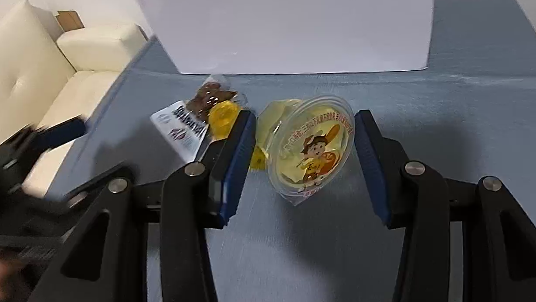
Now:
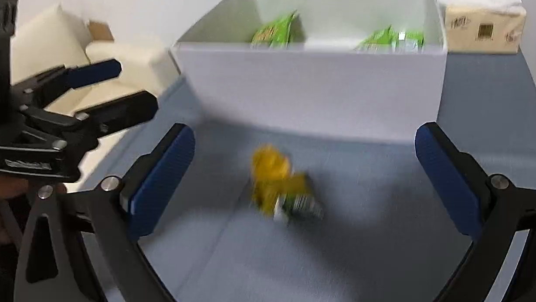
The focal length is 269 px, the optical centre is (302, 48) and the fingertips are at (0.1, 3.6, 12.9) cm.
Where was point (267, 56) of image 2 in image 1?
out of view
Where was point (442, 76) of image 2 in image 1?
out of view
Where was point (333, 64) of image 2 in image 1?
out of view
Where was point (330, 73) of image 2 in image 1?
out of view
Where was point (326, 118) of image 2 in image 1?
[308, 48]
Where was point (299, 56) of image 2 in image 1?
out of view
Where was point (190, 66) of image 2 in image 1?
[155, 15]
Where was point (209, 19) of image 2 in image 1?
out of view
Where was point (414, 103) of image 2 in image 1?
[404, 16]
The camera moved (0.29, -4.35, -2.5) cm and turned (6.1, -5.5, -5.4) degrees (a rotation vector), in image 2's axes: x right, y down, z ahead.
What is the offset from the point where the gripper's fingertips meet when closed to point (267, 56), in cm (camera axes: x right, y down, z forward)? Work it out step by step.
Match in image 1: out of view, so can't triangulate
Depth by eye ≈ 23.4 cm
Right of the camera = (x - centre x) × depth / focal length = (267 - 302) × 23.4 / 269 = -3.0 cm
Down from the camera = (y - centre y) × depth / focal length = (56 - 48) × 23.4 / 269 = 0.7 cm
From the fingertips = (right, down, depth) - fingertips = (-3.0, 0.7, 23.4) - (0.1, 3.6, 12.9) = (-3.1, -2.9, 10.5) cm
Between the fingers? no
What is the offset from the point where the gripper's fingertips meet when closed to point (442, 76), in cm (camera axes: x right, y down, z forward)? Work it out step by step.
Match in image 1: out of view, so can't triangulate
Depth by eye ≈ 19.4 cm
Right of the camera ≈ 11.3 cm
Down from the camera ≈ 2.2 cm
From the fingertips = (right, down, depth) - fingertips = (11.3, 2.2, 19.4) - (0.1, 3.6, 12.9) = (11.2, -1.4, 6.5) cm
Between the fingers? no
